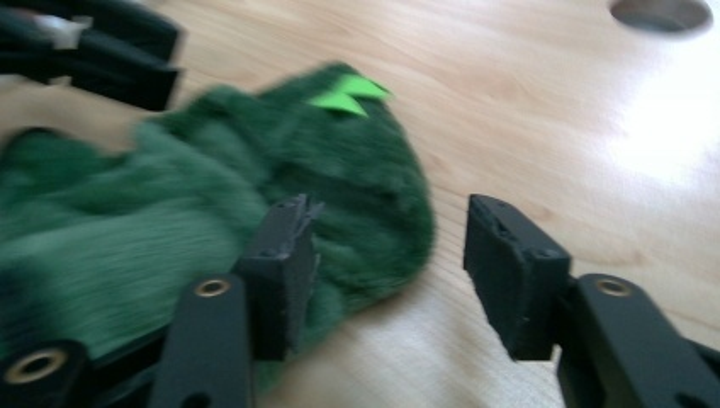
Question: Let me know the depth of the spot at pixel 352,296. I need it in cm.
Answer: 13.0 centimetres

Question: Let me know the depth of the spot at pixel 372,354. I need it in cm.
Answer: 12.4 centimetres

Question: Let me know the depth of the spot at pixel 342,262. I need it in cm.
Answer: 12.7 centimetres

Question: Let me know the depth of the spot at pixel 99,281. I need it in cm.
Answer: 11.1 centimetres

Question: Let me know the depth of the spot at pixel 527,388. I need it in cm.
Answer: 11.3 centimetres

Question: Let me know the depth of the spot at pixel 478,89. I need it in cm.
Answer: 18.8 centimetres

